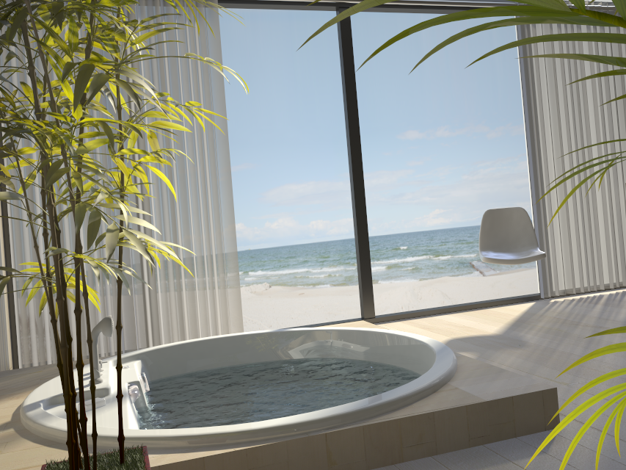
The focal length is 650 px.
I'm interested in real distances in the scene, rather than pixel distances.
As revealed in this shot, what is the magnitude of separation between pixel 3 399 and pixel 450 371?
1669 millimetres

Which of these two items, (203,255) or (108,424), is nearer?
(108,424)

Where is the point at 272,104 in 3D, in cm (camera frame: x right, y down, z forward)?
(-90, -291, 1443)

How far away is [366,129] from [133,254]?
37.8 feet

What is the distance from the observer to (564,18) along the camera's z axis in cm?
41

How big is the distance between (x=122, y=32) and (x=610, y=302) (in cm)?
387

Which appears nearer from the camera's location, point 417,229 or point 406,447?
point 406,447

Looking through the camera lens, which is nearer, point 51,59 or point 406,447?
point 51,59

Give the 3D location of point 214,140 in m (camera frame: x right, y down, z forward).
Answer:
(-0.57, -0.55, 3.75)

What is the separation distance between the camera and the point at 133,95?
1005 mm

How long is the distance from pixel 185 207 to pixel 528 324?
2.07 metres

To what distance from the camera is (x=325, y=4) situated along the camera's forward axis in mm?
4079

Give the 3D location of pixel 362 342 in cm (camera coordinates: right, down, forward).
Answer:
(23, 51, 311)

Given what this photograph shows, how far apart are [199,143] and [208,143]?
0.06m

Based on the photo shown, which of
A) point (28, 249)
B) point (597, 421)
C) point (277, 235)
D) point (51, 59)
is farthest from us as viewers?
point (277, 235)

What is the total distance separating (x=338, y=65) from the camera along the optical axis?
1461 centimetres

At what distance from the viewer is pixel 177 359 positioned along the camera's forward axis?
3.17 metres

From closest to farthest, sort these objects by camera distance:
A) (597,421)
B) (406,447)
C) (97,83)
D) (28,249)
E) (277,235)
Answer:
1. (97,83)
2. (406,447)
3. (597,421)
4. (28,249)
5. (277,235)

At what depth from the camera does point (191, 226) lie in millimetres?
3743

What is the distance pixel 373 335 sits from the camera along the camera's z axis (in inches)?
120

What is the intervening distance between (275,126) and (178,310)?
36.3 feet

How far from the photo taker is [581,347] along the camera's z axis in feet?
9.98

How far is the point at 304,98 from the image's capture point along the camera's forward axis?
14.5 meters
